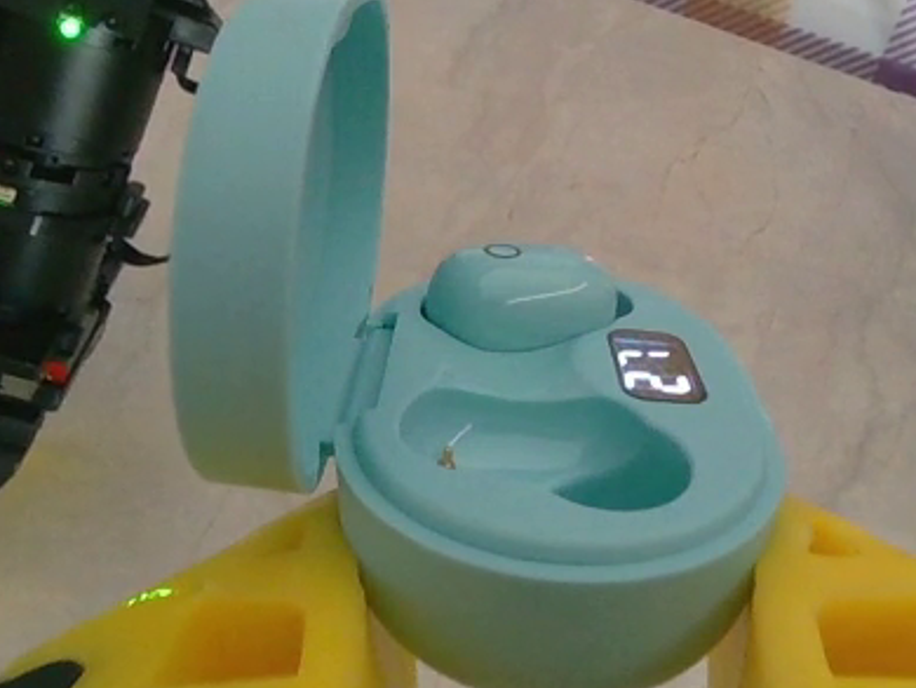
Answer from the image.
### If air were blown at the small dark display at 658,367 from the outside inward toward the photo's middle, which way would the small dark display at 658,367 be pushed, right or left?
left

### Working leftmost-first in the camera view, which should be grasped before the other, the seated earbud at 517,297 or the small dark display at 658,367?
the seated earbud

